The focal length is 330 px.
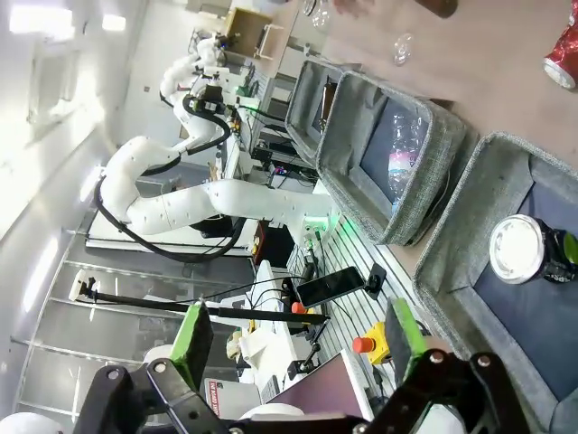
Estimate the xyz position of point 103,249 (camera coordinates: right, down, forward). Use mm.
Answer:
(-2194, 296, 3435)

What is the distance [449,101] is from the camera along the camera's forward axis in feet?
1.499

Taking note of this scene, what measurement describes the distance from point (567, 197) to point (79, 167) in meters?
4.276

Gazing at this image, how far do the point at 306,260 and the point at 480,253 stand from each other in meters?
0.764

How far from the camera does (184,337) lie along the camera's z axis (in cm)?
11.5

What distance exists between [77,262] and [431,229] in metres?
3.773

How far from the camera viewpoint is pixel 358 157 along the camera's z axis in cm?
68.3

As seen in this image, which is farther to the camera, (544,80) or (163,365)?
(544,80)

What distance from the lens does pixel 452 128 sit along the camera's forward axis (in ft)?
1.269

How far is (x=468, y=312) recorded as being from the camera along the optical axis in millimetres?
371

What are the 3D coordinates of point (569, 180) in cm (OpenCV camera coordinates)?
(29.9, -4.6, 25.6)

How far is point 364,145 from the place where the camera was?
668 mm

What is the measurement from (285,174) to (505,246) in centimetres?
265.2

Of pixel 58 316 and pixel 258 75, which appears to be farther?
pixel 58 316

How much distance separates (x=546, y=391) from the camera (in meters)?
0.239

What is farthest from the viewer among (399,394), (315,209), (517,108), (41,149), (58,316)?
(58,316)

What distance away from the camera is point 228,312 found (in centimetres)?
73.3

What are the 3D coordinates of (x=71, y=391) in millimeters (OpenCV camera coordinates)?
(-1968, 1517, 2217)

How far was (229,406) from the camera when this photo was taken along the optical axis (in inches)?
40.62

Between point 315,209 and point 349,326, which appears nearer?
point 349,326

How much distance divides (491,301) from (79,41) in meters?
3.733

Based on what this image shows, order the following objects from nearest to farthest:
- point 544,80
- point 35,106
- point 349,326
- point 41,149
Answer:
point 544,80 → point 349,326 → point 35,106 → point 41,149

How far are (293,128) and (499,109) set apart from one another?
0.660 m
